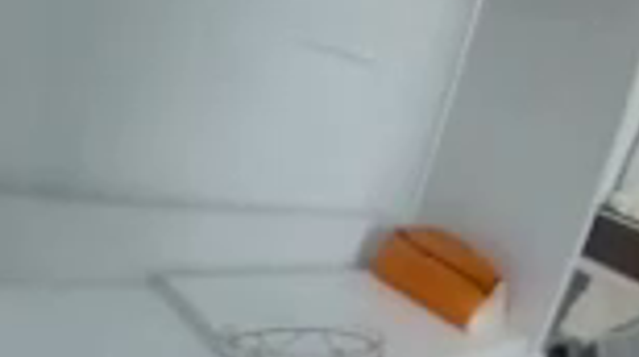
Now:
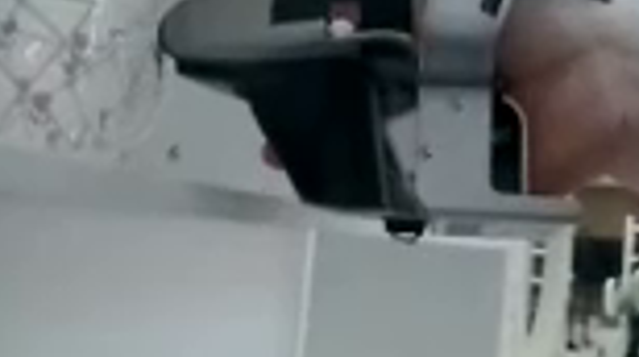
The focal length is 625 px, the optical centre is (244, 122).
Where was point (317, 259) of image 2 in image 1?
out of view
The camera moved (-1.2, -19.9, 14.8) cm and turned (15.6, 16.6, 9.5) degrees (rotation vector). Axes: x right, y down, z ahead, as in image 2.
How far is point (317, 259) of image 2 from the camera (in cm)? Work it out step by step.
In image 1: out of view, so can't triangulate
Depth ≈ 73.9 cm
